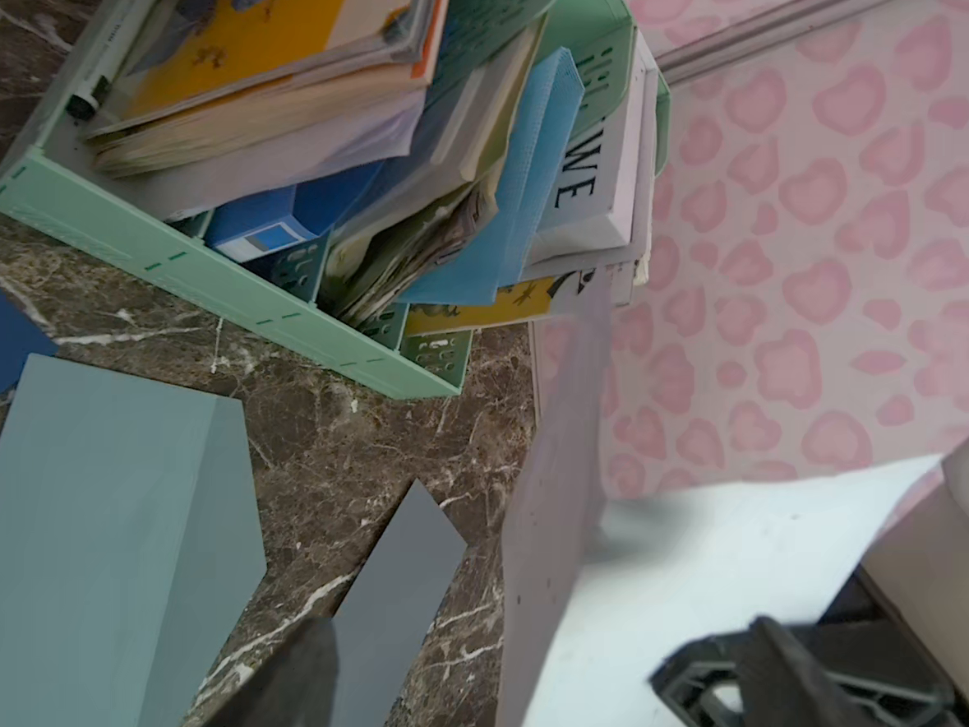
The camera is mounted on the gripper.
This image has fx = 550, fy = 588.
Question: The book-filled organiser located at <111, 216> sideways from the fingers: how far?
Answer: 9.4in to the left.

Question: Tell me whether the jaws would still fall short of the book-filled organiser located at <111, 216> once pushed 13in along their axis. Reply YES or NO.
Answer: NO.

